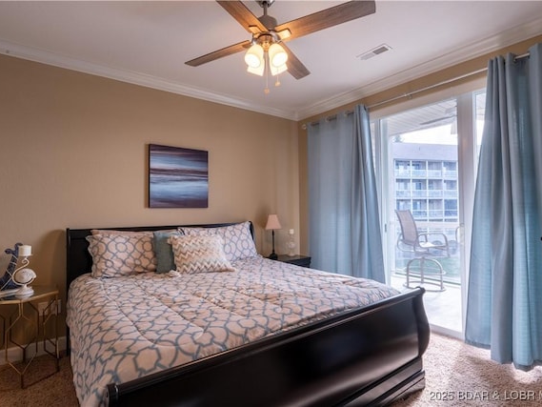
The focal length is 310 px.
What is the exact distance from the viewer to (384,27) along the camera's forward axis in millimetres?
2364

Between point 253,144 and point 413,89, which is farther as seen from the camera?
point 253,144

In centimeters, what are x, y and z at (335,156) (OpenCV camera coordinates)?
(79, -57, 378)

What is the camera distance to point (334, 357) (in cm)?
151

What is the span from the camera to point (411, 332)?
77.1 inches

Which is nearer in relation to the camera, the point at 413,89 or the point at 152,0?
the point at 152,0

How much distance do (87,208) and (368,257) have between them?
2872 millimetres

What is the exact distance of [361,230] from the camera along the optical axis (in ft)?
11.1

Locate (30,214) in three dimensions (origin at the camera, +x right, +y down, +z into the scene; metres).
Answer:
(-2.02, 0.10, 2.49)

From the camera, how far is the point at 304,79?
10.8 feet

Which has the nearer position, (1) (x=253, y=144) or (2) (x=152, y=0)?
(2) (x=152, y=0)

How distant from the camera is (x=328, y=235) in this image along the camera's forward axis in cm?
386

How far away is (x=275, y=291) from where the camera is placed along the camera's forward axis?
1.93 metres

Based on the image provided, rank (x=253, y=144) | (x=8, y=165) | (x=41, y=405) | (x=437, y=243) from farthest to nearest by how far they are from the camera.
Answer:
(x=253, y=144) → (x=437, y=243) → (x=8, y=165) → (x=41, y=405)

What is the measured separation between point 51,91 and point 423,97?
345 centimetres

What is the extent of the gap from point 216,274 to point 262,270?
1.37 ft

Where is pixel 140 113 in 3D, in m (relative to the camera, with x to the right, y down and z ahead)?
(-1.34, -0.92, 3.09)

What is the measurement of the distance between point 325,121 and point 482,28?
177 cm

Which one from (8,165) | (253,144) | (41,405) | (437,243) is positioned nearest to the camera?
(41,405)

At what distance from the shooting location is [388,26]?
2353mm

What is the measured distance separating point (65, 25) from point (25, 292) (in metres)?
1.97

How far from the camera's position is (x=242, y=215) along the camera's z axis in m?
3.81

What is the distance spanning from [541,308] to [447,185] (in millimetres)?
1183
